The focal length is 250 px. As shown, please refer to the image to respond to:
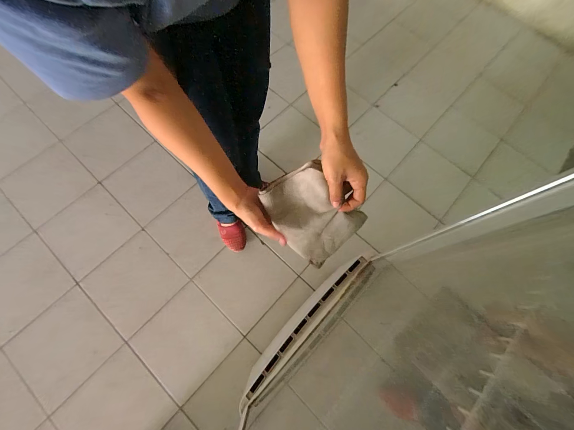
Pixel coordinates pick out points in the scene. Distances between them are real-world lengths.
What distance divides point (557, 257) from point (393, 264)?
317mm

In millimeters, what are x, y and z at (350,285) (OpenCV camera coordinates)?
(167, 187, 665)

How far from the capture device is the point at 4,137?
120.8cm

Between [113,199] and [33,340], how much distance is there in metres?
0.58

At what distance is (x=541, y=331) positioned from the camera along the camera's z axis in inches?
13.15

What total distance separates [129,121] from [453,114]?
1684mm

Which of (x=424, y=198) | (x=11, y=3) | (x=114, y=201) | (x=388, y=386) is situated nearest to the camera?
(x=11, y=3)

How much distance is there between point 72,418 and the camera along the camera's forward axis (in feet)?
2.81

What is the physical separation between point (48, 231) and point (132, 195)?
13.88 inches

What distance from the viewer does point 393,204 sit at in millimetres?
1246

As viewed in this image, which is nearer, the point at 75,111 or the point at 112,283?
the point at 112,283

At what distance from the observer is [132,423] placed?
86.9 centimetres

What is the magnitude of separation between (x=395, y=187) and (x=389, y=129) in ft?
1.08

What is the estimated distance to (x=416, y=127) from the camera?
1.35 metres

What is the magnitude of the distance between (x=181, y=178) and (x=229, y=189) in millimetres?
792

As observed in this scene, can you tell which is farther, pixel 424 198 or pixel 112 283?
pixel 424 198

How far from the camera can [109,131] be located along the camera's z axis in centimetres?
120.3

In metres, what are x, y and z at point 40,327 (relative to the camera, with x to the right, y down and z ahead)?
(-0.930, 0.427, 0.957)

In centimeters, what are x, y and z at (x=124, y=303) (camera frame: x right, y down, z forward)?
(-62.6, 33.8, 97.3)

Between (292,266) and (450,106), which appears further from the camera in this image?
(450,106)

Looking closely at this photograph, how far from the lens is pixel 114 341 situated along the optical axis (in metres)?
0.96

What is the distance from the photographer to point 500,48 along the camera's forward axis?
4.943ft

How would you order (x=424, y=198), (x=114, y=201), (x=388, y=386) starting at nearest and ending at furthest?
(x=388, y=386) → (x=114, y=201) → (x=424, y=198)
